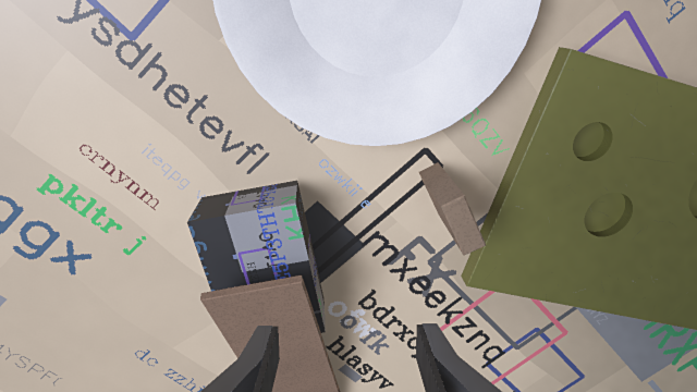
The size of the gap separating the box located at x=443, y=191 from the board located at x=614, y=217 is 22 millimetres.
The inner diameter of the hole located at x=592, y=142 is 24 millimetres.
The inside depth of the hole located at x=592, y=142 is 8 millimetres.
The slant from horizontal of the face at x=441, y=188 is 90°.
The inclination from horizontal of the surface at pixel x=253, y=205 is 89°.
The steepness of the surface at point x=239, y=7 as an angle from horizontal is 19°.
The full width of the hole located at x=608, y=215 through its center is 31 millimetres.
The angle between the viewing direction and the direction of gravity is 24°.
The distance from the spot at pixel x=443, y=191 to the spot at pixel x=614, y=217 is 134 millimetres.
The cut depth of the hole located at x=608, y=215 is 7 millimetres.
